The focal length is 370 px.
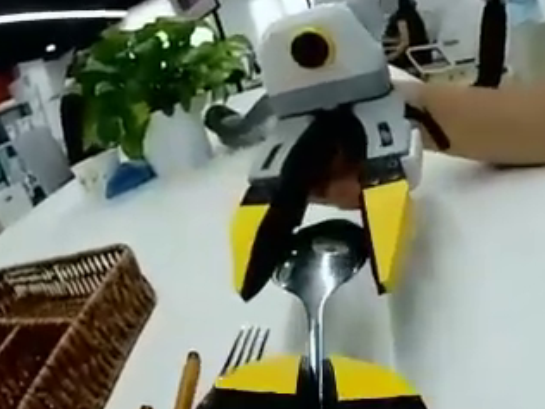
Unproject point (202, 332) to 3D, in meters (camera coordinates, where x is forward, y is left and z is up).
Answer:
(0.245, 0.051, -0.090)

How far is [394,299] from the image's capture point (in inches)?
8.40

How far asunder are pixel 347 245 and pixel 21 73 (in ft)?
19.193

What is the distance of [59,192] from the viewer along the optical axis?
1.042 m

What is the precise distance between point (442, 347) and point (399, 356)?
0.023 meters

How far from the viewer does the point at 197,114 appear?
0.688m

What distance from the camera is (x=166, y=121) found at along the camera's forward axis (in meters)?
0.643

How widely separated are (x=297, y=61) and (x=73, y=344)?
0.223 metres

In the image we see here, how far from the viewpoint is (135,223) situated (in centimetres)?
51.0

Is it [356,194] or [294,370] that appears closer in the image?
[294,370]

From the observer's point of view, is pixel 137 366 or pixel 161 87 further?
pixel 161 87

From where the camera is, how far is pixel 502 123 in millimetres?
273

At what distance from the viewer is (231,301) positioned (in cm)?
26.9

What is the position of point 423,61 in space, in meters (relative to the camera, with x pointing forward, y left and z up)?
(2.553, -1.180, 1.133)

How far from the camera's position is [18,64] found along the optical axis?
4.135 metres

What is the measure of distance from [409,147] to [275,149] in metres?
0.081

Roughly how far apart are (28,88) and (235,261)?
5.785 metres

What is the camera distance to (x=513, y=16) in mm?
2274

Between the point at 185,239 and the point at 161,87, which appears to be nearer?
the point at 185,239

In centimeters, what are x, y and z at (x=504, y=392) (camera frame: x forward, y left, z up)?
(12.5, -10.1, -8.9)

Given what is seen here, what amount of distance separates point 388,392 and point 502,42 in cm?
350.1

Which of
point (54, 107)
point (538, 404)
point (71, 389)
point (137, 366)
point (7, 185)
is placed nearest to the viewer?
point (538, 404)

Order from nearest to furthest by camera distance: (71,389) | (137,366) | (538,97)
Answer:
1. (71,389)
2. (137,366)
3. (538,97)
